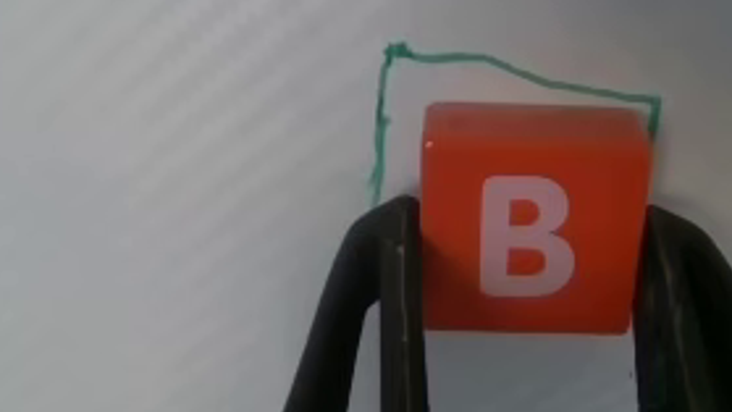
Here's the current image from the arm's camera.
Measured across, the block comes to 3cm.
